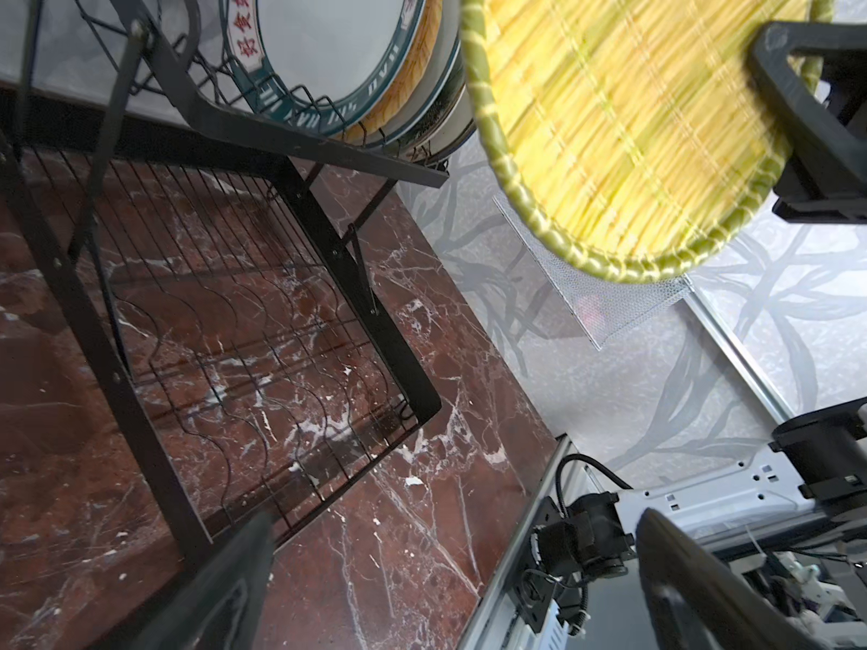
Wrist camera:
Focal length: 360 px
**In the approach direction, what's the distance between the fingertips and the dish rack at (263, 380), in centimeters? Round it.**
26

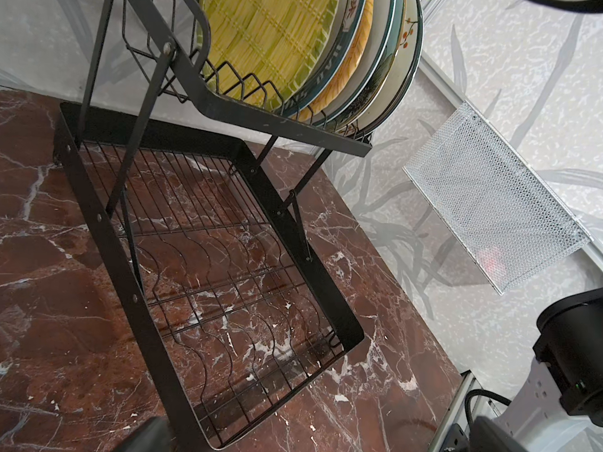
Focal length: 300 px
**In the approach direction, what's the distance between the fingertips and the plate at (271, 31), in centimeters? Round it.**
29

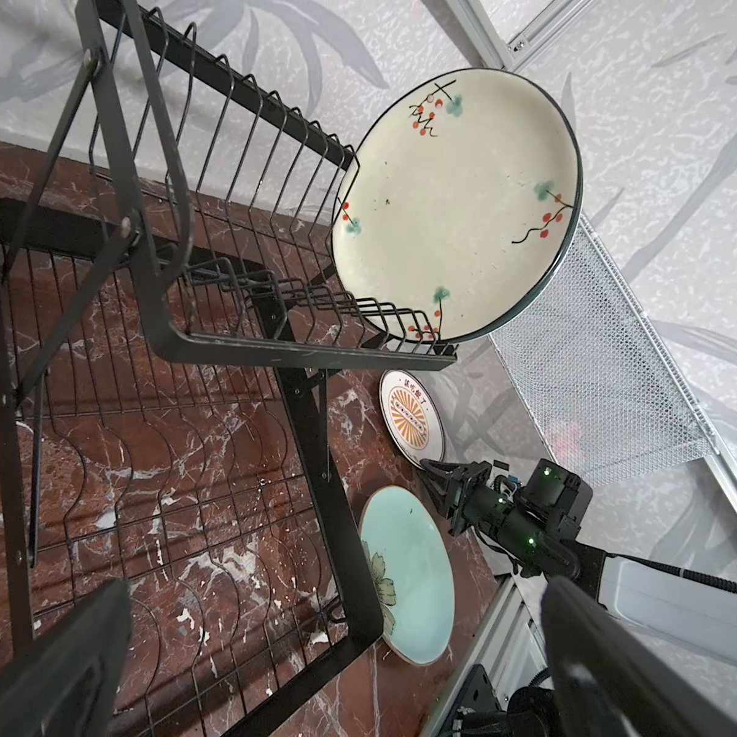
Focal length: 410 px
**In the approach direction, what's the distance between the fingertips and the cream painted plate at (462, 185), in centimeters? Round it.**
29

